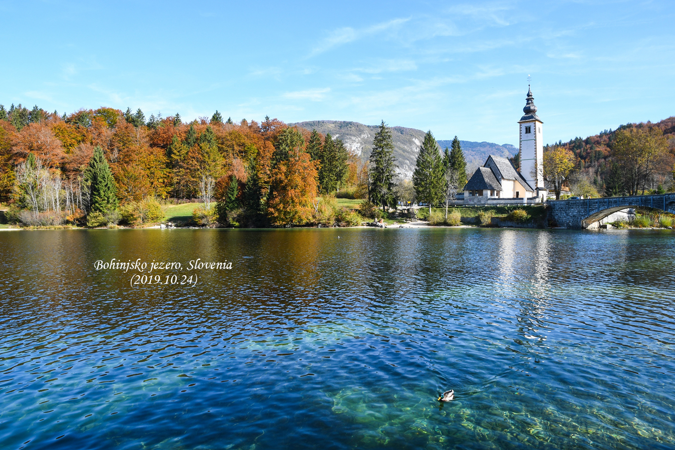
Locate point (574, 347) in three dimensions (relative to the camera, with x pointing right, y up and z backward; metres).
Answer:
(8.03, -4.15, -12.63)

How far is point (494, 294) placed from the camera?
20169 millimetres

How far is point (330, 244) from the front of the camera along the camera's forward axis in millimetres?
42998

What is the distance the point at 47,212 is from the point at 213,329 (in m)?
81.9

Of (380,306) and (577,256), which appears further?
(577,256)

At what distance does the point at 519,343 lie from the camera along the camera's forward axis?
13.1m

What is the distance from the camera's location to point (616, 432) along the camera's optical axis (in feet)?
26.1

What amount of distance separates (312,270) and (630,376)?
19481 mm

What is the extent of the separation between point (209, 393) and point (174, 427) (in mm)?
1529

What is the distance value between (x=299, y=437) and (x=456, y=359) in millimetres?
6024

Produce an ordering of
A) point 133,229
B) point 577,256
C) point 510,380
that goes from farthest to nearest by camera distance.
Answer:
point 133,229 > point 577,256 > point 510,380

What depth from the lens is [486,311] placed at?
16950 mm

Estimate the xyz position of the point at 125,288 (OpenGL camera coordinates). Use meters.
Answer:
(-12.21, -3.66, -21.48)

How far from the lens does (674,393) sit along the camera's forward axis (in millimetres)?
9528

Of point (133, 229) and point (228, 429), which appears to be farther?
point (133, 229)

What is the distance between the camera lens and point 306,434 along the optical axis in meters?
7.86

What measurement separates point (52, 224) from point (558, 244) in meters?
88.9

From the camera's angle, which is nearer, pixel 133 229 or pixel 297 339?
pixel 297 339

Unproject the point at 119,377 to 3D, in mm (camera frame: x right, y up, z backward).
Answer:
(-6194, -4324, -10581)

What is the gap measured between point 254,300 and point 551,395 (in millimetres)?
13622

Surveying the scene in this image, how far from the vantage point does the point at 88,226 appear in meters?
77.4

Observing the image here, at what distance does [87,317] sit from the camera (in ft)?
52.7

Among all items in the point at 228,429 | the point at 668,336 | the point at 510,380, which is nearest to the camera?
the point at 228,429
